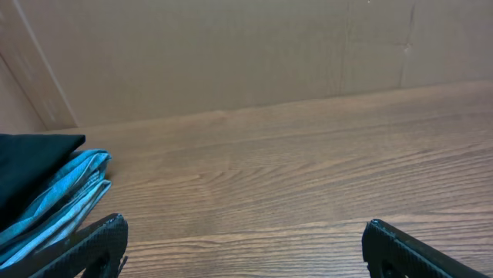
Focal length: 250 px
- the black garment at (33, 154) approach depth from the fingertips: 21 cm.
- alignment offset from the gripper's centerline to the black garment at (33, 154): Left 28 cm / down 9 cm.
